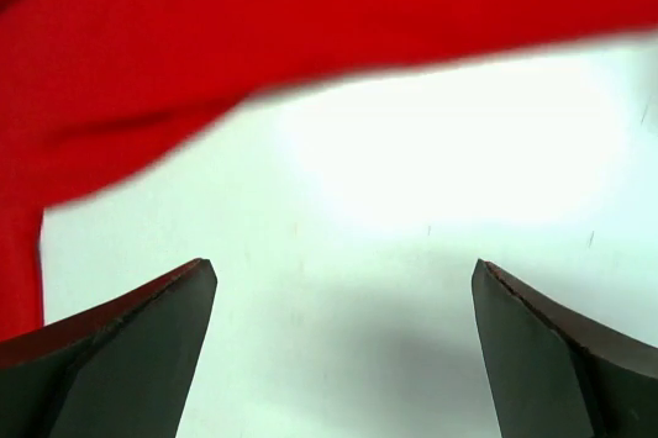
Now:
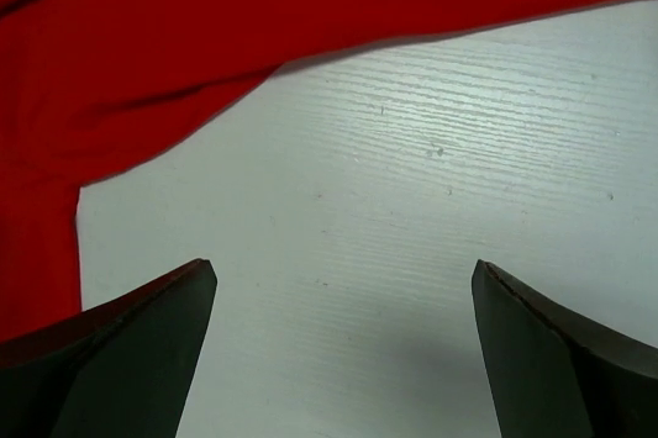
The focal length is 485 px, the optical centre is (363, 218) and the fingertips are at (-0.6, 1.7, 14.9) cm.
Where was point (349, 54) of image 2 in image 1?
[326, 82]
